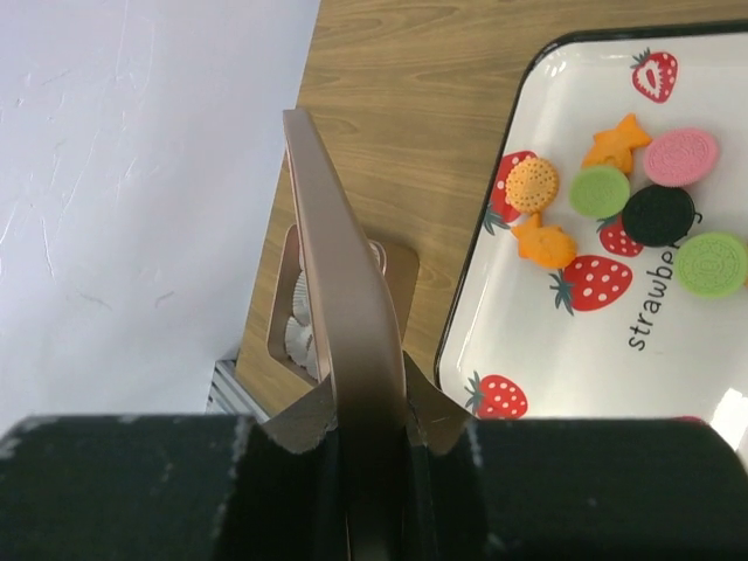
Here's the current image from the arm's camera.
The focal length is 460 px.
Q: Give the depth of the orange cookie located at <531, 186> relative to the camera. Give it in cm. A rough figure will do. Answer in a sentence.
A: The distance from the camera to the orange cookie located at <531, 186> is 40 centimetres.
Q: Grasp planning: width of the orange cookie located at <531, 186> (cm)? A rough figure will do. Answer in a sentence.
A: Width-wise, the orange cookie located at <531, 186> comes in at 5 centimetres.
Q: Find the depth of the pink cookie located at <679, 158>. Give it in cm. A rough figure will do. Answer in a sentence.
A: The distance between the lens and the pink cookie located at <679, 158> is 31 centimetres.
